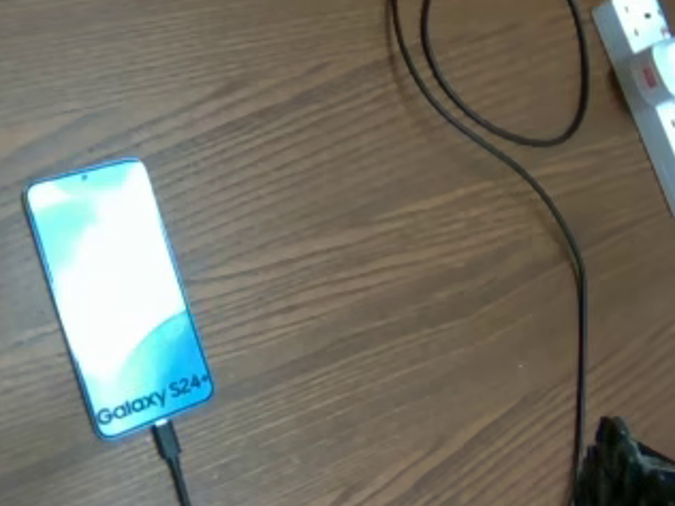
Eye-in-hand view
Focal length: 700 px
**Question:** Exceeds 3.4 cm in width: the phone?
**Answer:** Yes

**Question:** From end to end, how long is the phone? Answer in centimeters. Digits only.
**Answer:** 15.5

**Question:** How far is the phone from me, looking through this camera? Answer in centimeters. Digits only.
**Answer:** 42.0

